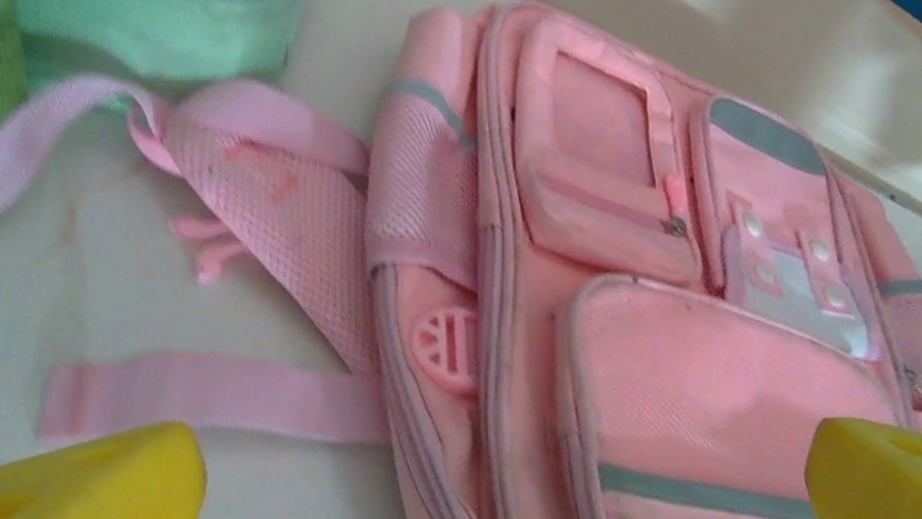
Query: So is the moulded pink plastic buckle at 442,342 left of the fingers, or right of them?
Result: Going by the photo, left.
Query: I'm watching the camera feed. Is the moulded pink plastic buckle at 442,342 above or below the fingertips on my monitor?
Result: The moulded pink plastic buckle at 442,342 appears above the fingertips in the camera image.
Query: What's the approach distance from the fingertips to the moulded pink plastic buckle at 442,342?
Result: 0.118 meters.
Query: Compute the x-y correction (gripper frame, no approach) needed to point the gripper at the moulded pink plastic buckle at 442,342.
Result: Move 0.022 meters to the left and 0.067 meters down.
